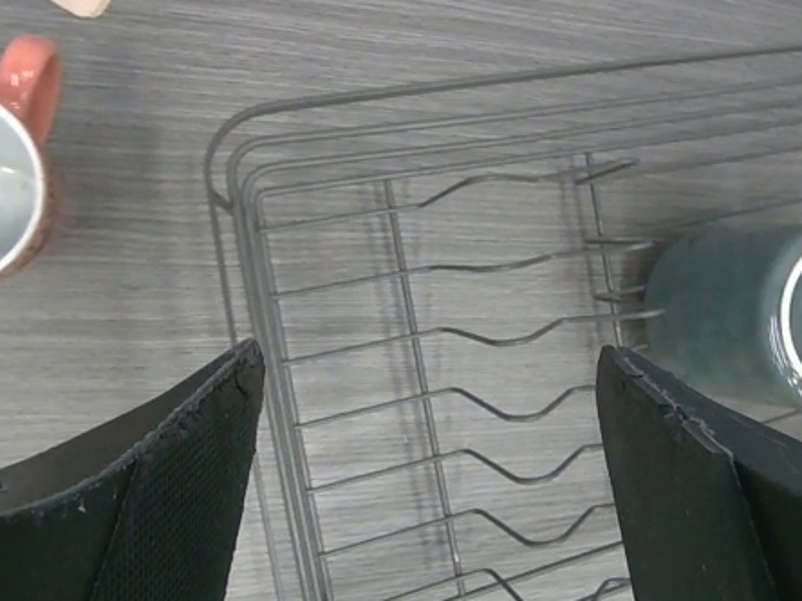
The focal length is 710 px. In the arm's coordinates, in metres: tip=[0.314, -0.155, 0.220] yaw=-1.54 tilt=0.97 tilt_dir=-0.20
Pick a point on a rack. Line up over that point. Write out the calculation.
Rack: at (438, 246)
Spot straight below the gripper: (308, 332)
Offset right in the picture ~ 0.064 m
Offset up in the picture ~ 0.043 m
Picture right, in the arm's axes = (cos(yaw), sin(yaw)) = (cos(-1.54), sin(-1.54)) = (0.031, -1.000)
Picture up, in the arm's axes = (-sin(yaw), cos(yaw)) = (1.000, 0.031)
Move = offset right * picture right + offset up * picture up = 0.064 * (0.031, -1.000) + 0.043 * (1.000, 0.031) = (0.045, -0.063) m
Target = tip + move = (0.314, -0.155) + (0.045, -0.063) = (0.359, -0.218) m
Length of the move = sqrt(0.045**2 + (-0.063)**2) = 0.077 m
Lined up before the move (within 0.02 m)? 0.077 >= 0.02, so no
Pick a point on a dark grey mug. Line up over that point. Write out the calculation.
Dark grey mug: at (746, 300)
Spot straight below the gripper: (308, 332)
Offset right in the picture ~ 0.177 m
Offset up in the picture ~ 0.015 m
Picture right, in the arm's axes = (cos(yaw), sin(yaw)) = (cos(-1.54), sin(-1.54)) = (0.031, -1.000)
Picture up, in the arm's axes = (-sin(yaw), cos(yaw)) = (1.000, 0.031)
Move = offset right * picture right + offset up * picture up = 0.177 * (0.031, -1.000) + 0.015 * (1.000, 0.031) = (0.020, -0.177) m
Target = tip + move = (0.314, -0.155) + (0.020, -0.177) = (0.334, -0.332) m
Length of the move = sqrt(0.020**2 + (-0.177)**2) = 0.178 m
Lined up before the move (within 0.02 m)? 0.178 >= 0.02, so no
